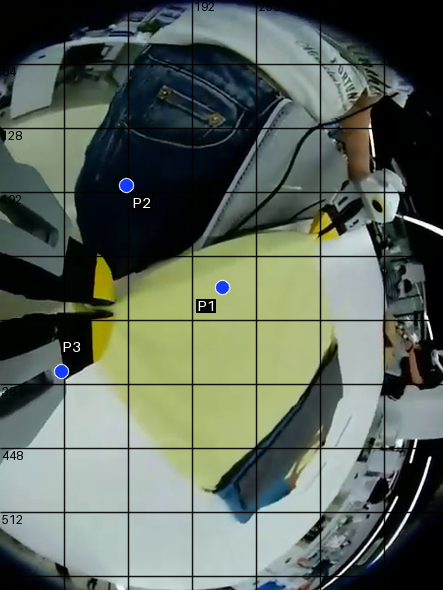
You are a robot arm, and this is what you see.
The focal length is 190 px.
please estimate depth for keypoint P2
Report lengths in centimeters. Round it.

19 cm.

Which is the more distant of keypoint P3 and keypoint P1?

Keypoint P1.

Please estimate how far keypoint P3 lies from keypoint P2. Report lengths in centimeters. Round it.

22 cm.

